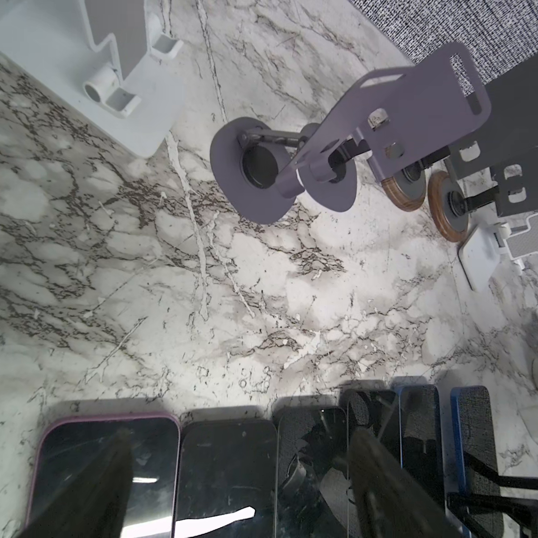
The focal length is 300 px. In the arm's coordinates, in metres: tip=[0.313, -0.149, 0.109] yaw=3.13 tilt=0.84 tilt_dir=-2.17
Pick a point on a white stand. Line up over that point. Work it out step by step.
White stand: at (136, 97)
Where the gripper would land: (146, 398)
Gap right in the picture ≈ -0.025 m
Gap up in the picture ≈ 0.154 m
Picture right, in the arm's axes = (cos(yaw), sin(yaw)) = (cos(3.13), sin(3.13)) = (-1.000, 0.012)
Picture up, in the arm's axes = (-sin(yaw), cos(yaw)) = (-0.012, -1.000)
Move = gap right · picture right + gap up · picture up = -0.025 · (-1.000, 0.012) + 0.154 · (-0.012, -1.000) = (0.023, -0.154) m
New position = tip + move = (0.313, -0.149) + (0.023, -0.154) = (0.336, -0.303) m
Length of the move = √(0.023² + (-0.154)²) = 0.156 m
Lined up before the move (within 0.02 m)? 0.156 ≥ 0.02, so no
